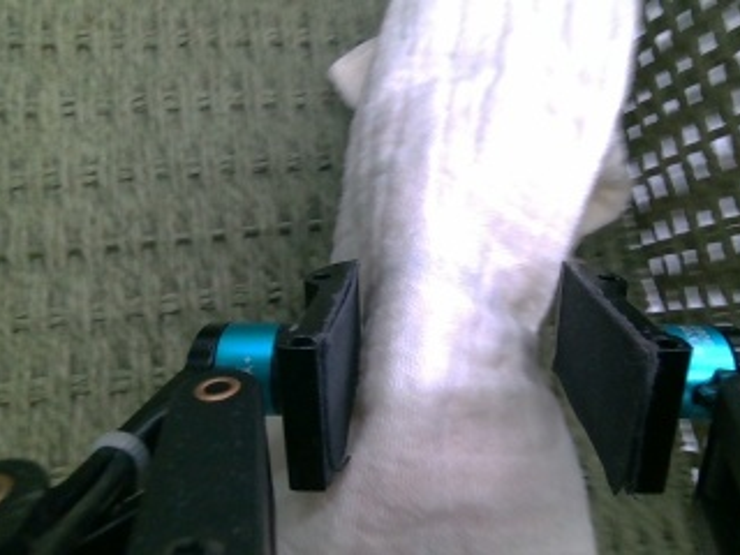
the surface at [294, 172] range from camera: 0.177 metres
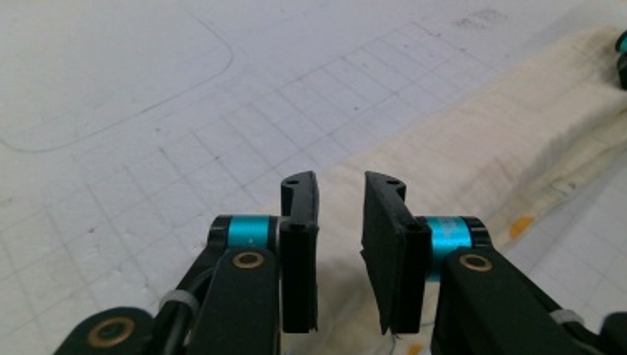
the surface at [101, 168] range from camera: 0.181 metres
